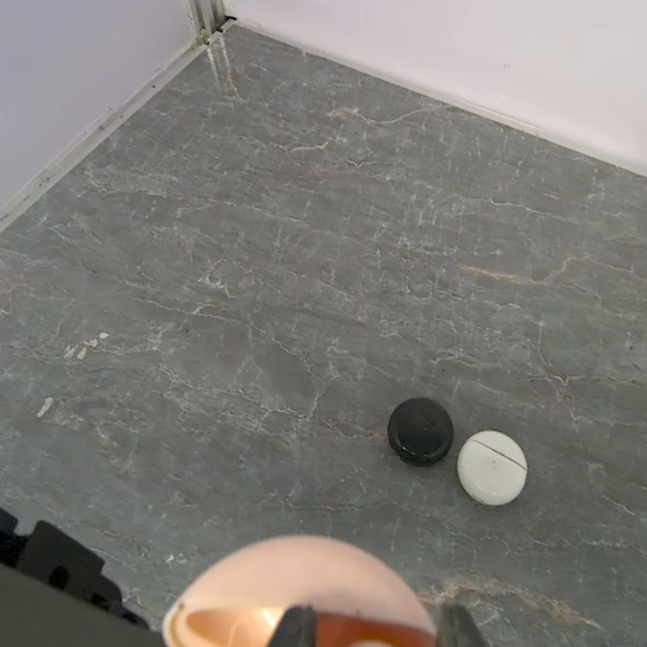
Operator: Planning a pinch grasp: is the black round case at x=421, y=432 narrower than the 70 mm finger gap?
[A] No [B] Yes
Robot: [B]
